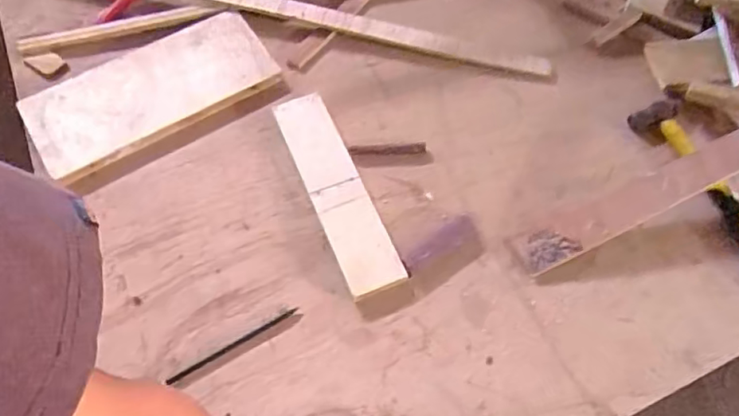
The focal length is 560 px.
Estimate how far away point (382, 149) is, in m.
0.726
